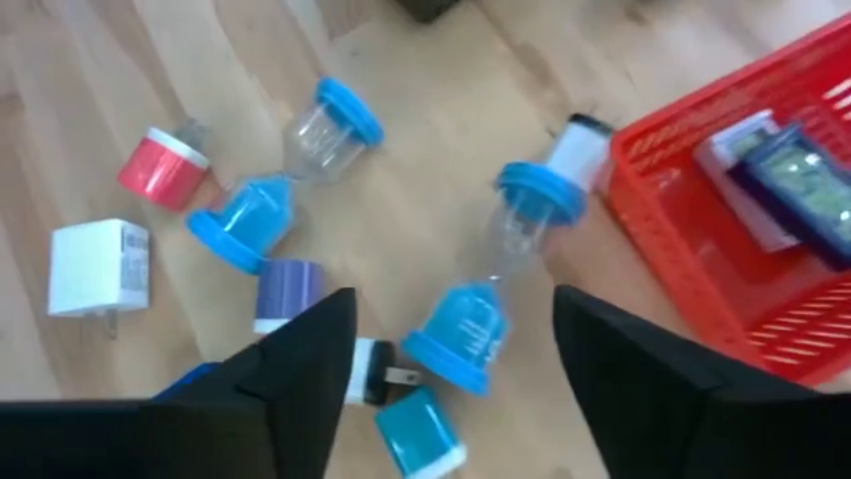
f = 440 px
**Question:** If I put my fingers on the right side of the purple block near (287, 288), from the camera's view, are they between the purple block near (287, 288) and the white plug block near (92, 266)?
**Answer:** no

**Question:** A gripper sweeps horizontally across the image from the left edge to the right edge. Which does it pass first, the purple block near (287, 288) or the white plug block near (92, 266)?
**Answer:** the white plug block

